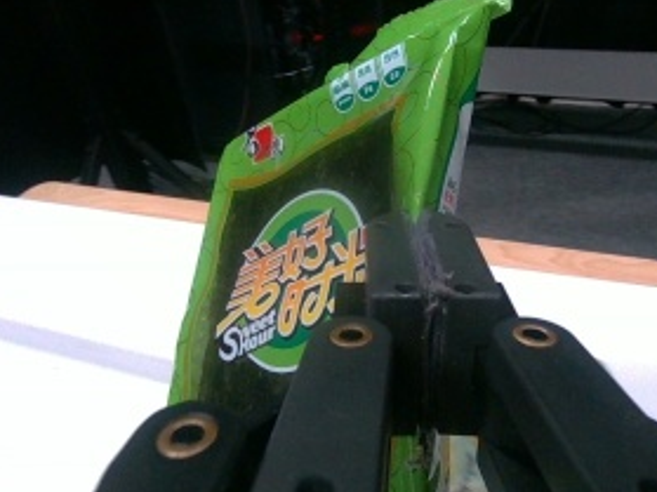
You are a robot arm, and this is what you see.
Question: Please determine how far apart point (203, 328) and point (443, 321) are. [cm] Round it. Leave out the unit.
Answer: 10

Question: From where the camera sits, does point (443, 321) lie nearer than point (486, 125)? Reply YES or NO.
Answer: YES

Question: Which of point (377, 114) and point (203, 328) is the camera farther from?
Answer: point (203, 328)

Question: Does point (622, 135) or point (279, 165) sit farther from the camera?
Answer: point (622, 135)

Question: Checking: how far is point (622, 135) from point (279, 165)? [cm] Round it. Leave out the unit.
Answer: 204

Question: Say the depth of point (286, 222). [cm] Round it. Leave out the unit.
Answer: 15

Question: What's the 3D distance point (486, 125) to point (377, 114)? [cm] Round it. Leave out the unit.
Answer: 203

